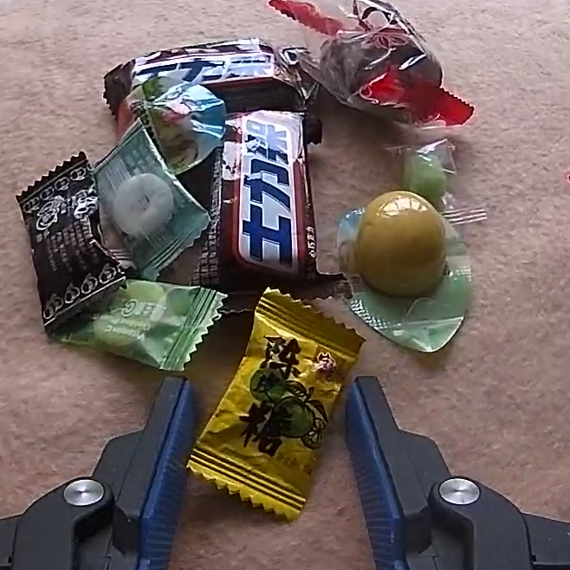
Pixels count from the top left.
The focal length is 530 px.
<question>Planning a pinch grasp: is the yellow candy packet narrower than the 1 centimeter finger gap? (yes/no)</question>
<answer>no</answer>
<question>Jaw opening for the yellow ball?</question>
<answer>2.5 centimeters</answer>
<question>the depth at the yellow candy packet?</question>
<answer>11.3 centimeters</answer>
